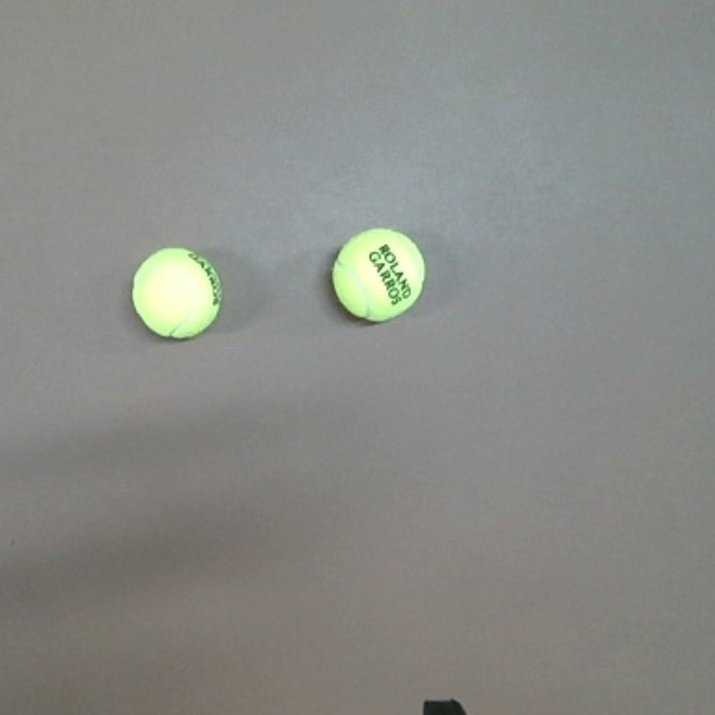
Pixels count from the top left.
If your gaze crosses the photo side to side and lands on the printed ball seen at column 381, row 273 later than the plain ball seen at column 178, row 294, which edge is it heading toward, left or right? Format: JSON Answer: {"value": "right"}
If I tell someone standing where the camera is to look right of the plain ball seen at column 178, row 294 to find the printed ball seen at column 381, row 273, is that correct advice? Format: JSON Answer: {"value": "yes"}
